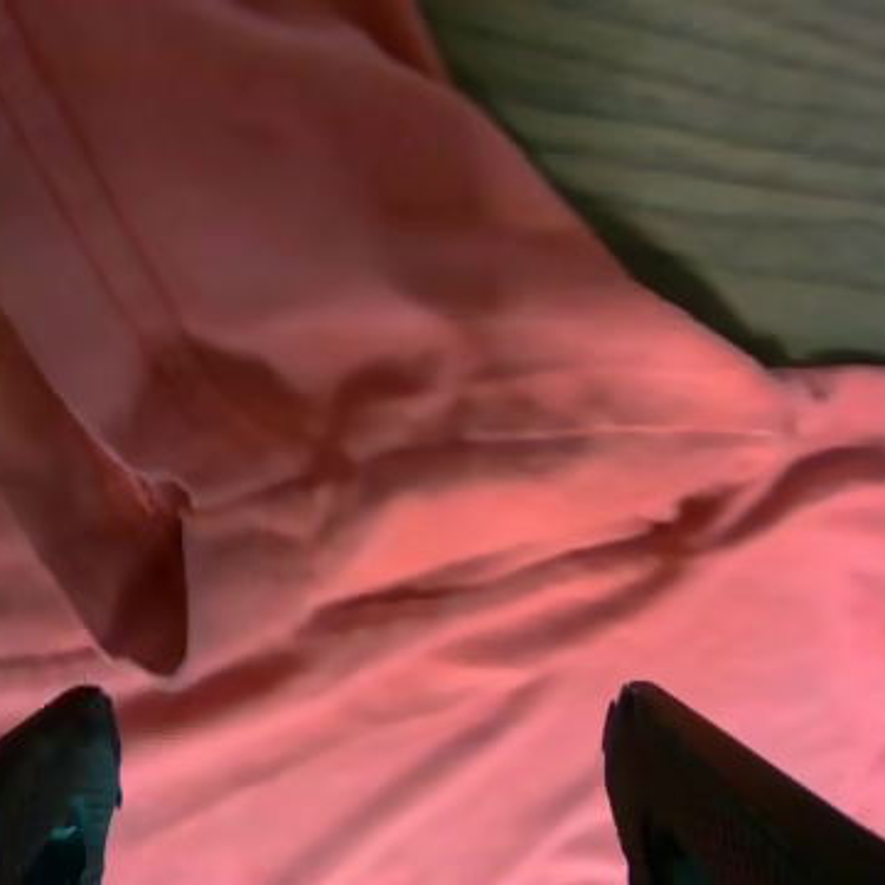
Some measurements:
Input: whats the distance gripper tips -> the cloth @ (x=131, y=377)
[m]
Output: 0.055m.
